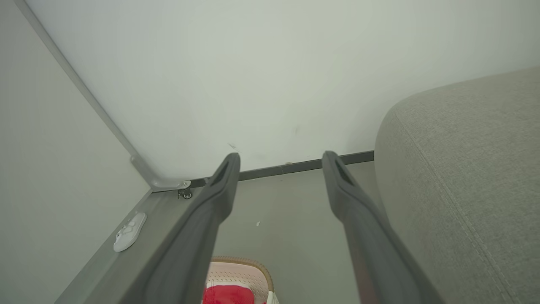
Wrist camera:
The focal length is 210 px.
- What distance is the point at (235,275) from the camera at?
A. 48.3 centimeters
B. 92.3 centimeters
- A
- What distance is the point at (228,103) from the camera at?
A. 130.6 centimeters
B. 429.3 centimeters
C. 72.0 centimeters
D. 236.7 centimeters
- C
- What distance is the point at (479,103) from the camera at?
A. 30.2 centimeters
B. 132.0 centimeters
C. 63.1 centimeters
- A
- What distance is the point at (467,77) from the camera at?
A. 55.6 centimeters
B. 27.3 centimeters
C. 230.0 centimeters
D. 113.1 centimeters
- A
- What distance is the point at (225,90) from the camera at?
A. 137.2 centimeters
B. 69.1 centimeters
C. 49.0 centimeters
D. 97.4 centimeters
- B
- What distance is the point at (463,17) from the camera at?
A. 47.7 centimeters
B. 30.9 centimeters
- A
